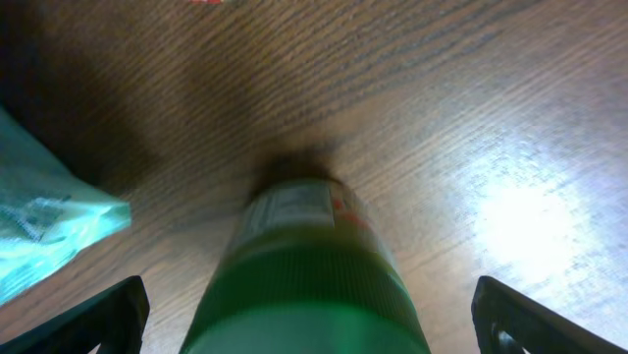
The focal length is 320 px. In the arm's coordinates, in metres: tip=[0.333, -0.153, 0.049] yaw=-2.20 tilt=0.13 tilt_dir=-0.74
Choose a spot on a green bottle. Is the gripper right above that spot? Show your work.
Green bottle: at (306, 295)
Where the gripper would land: (309, 214)
Offset right in the picture ≈ -0.002 m
Offset up in the picture ≈ 0.017 m, after correcting for the viewing angle (in raw pixels, the point is below the landing spot)
Picture right, in the arm's axes = (cos(yaw), sin(yaw)) = (cos(-2.20), sin(-2.20)) = (-0.589, -0.808)
Picture up, in the arm's axes = (-sin(yaw), cos(yaw)) = (0.808, -0.589)
Move = offset right · picture right + offset up · picture up = -0.002 · (-0.589, -0.808) + 0.017 · (0.808, -0.589) = (0.015, -0.008) m
Goal = tip + move = (0.333, -0.153) + (0.015, -0.008) = (0.348, -0.161) m
Distance to move = √(0.015² + (-0.008)²) = 0.017 m
Lined up (within 0.02 m)? 0.017 < 0.02, so yes
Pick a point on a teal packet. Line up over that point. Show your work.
Teal packet: at (60, 215)
Where the gripper would land: (309, 214)
Offset right in the picture ≈ -0.095 m
Offset up in the picture ≈ 0.011 m
Picture right, in the arm's axes = (cos(yaw), sin(yaw)) = (cos(-2.20), sin(-2.20)) = (-0.589, -0.808)
Picture up, in the arm's axes = (-sin(yaw), cos(yaw)) = (0.808, -0.589)
Move = offset right · picture right + offset up · picture up = -0.095 · (-0.589, -0.808) + 0.011 · (0.808, -0.589) = (0.065, 0.070) m
Goal = tip + move = (0.333, -0.153) + (0.065, 0.070) = (0.398, -0.083) m
Distance to move = √(0.065² + 0.070²) = 0.096 m
Lined up to begin with (within 0.02 m)? 0.096 ≥ 0.02, so no
